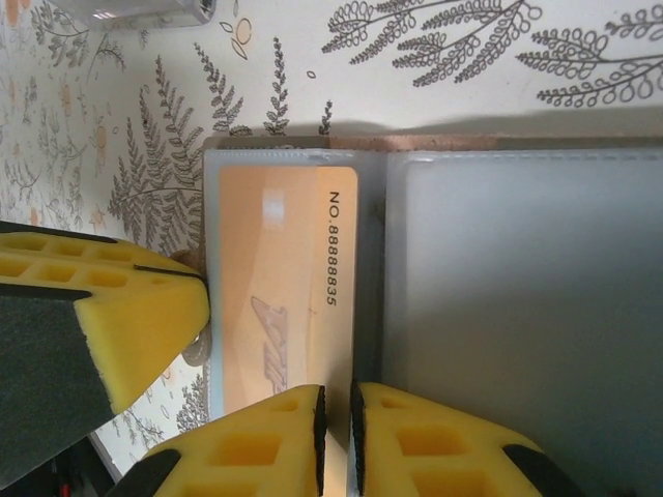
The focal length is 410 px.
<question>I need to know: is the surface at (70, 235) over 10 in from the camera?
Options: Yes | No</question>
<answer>No</answer>
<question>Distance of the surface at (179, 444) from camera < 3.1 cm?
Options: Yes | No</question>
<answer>No</answer>
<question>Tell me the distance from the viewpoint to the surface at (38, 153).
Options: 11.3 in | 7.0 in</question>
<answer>11.3 in</answer>
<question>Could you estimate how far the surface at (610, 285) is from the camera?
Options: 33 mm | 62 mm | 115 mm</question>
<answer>62 mm</answer>
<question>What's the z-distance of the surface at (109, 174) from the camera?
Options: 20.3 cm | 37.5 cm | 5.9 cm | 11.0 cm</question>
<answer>20.3 cm</answer>
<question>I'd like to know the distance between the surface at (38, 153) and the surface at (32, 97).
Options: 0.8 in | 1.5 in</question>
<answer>1.5 in</answer>
